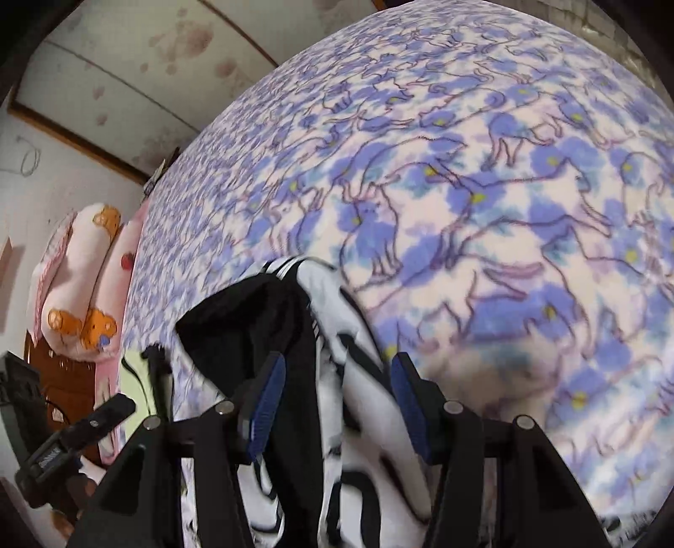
### At what distance from the camera does the surface at [455, 129] appear, in centimetres? Return JSON.
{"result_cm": 22.1}

### Under 26 centimeters from the camera, the surface at [557, 254]? Return JSON.
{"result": true}

### please estimate depth for the surface at [318, 185]
Report lengths in centimetres. Return JSON.
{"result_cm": 30.7}

